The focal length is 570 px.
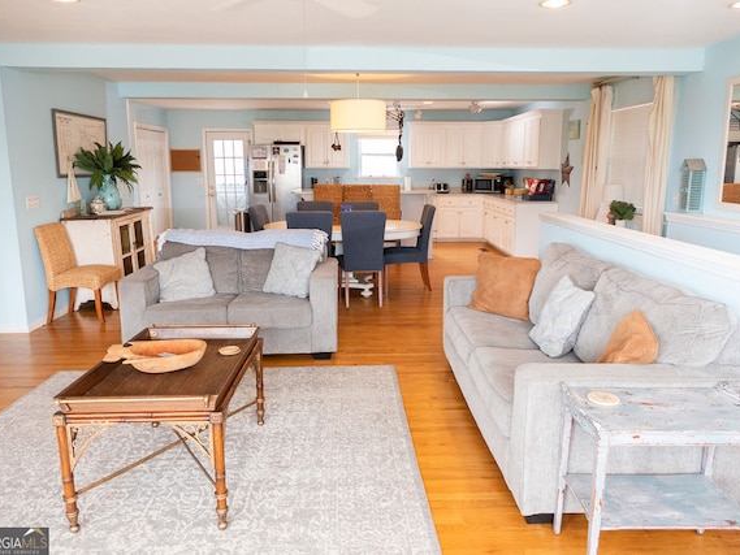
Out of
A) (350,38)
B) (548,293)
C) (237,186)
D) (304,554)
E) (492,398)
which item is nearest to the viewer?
(304,554)

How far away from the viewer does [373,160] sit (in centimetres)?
1040

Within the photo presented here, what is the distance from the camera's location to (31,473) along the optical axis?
2.63 m

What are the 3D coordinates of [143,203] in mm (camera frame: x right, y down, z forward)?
(-3477, -1141, 8852)

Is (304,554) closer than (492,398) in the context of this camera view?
Yes

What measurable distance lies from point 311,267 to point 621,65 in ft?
9.62

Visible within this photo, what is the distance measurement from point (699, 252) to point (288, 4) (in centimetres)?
259

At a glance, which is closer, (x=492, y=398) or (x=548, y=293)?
(x=492, y=398)

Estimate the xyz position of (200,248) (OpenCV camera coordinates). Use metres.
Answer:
(-1.29, -0.22, 4.39)

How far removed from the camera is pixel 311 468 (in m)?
2.66

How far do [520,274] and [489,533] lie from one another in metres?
1.80

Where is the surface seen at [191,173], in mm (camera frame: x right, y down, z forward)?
(-3086, -1805, 9961)

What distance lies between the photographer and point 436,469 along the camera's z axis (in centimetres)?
266

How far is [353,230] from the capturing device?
5368 mm

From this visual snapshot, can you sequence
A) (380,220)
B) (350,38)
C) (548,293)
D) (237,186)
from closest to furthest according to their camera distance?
(548,293)
(350,38)
(380,220)
(237,186)

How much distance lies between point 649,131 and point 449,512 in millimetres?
3999

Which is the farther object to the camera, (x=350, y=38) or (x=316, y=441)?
(x=350, y=38)

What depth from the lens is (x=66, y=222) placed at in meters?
5.34

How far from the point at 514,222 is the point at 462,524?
6227 mm

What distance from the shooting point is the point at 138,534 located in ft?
7.17

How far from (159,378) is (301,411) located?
1090mm

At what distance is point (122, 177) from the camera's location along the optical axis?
5.72m

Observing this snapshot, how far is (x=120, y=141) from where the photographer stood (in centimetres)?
670
